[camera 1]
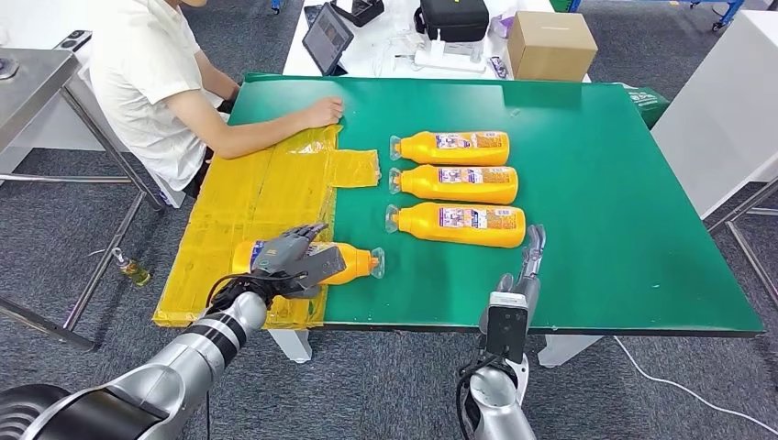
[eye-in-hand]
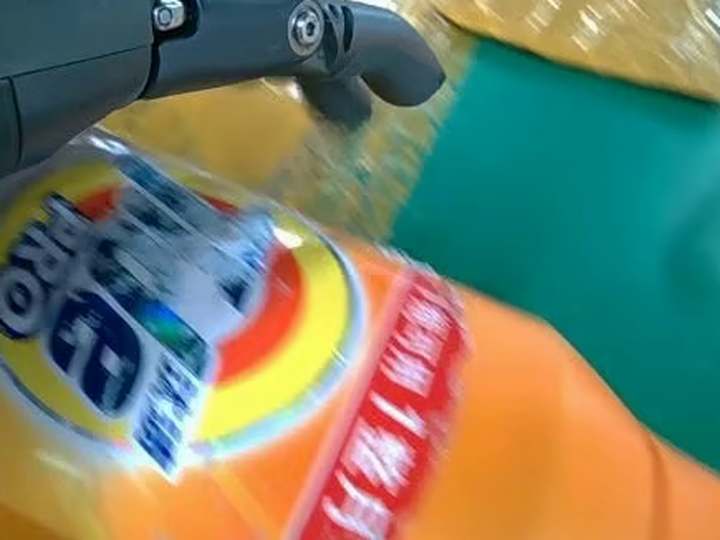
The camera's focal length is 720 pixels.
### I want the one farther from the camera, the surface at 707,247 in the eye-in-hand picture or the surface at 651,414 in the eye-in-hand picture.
the surface at 707,247 in the eye-in-hand picture

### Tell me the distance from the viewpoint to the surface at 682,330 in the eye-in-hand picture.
21.1 centimeters

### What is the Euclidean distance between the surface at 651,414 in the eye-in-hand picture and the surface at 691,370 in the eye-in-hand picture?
2.0 centimeters

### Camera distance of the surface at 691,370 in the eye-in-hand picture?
20.4 centimeters

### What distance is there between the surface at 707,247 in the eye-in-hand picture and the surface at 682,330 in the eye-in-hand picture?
3.3 centimeters

